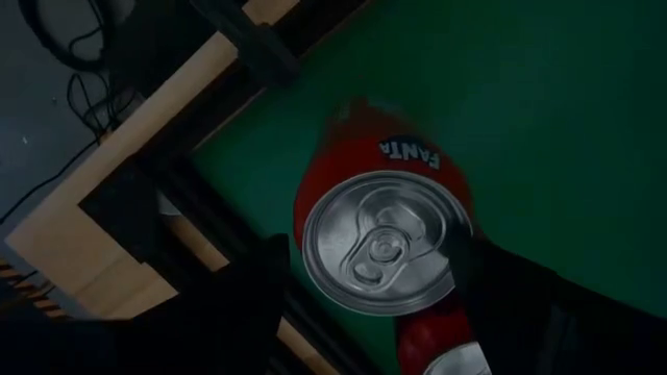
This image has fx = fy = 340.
Shift the hand to face the red soda can near (x=383, y=196): how much over and up or down? In cm, please. Answer: right: 0.4, then up: 1.8
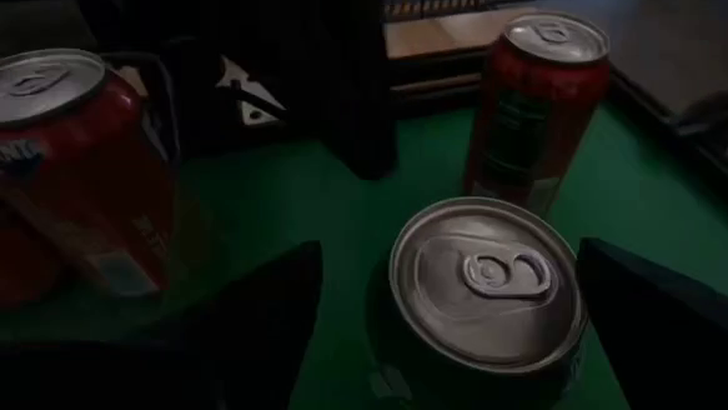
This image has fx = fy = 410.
Shift the hand to face the green can near (x=476, y=309): how much over and up or down? In cm, please. Answer: right: 1.0, then down: 1.4
